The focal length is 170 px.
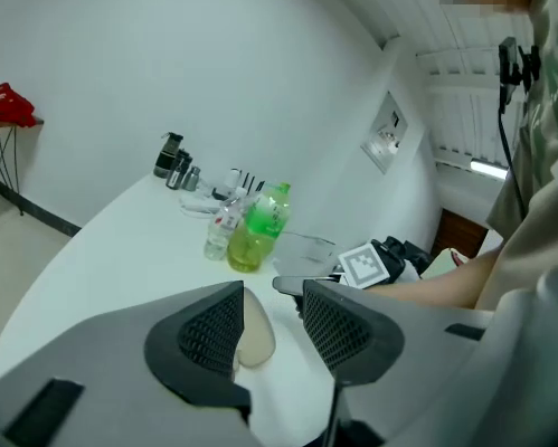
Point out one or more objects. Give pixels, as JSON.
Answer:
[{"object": "glasses case", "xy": [254, 332]}]

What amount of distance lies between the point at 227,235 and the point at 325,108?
1.212m

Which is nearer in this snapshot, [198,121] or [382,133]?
[198,121]

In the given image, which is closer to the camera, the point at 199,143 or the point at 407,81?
the point at 199,143

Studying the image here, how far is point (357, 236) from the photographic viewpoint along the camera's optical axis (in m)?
1.635

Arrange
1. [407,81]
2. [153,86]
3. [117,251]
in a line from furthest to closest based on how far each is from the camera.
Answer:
[407,81] > [153,86] > [117,251]

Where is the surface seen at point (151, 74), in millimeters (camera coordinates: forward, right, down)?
(593, -737, -835)

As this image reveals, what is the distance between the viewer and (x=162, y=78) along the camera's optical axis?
0.634 meters

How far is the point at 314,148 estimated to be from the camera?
1213 mm

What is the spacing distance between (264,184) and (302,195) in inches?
13.49

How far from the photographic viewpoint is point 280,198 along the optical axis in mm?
462

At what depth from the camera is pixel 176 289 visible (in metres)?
0.334

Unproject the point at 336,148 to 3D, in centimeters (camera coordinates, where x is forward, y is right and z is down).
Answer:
(124.6, 46.9, -60.3)

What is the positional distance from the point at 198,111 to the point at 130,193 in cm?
64.7

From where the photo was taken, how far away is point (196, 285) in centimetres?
37.8

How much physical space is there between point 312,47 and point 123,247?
155.4 cm

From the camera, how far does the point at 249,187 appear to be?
1131 mm

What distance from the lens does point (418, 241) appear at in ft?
11.118
